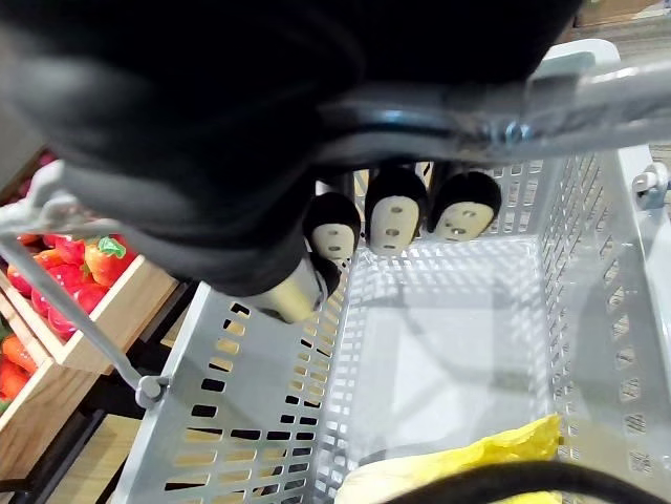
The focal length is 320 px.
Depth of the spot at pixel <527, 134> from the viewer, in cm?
I'd say 6.1 cm.

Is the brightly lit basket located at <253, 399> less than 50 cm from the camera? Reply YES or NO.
YES.

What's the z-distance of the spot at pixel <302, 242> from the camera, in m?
The depth is 0.084 m.

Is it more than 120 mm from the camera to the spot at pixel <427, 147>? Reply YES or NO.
NO.

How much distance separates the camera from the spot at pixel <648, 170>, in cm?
About 14.0 cm from the camera.

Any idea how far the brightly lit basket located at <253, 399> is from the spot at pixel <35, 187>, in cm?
approx 19.7 cm

